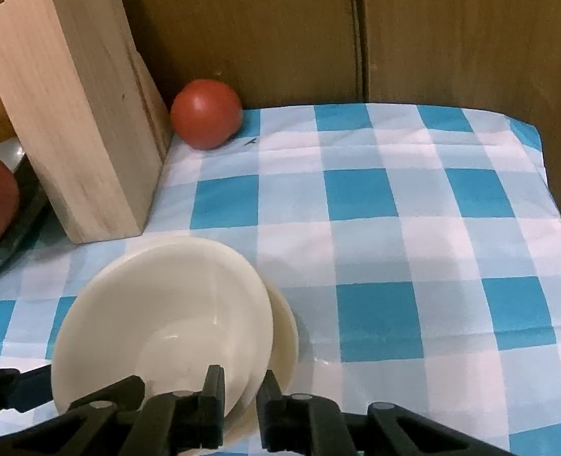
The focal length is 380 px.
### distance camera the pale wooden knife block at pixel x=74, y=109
The depth is 0.226 m.

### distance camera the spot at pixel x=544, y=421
The depth is 0.180 m.

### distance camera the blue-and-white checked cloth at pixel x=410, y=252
The depth is 0.269 m.

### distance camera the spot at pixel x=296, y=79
The depth is 0.377 m.

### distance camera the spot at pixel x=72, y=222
The depth is 0.288 m.

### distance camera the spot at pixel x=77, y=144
The depth is 0.243 m.

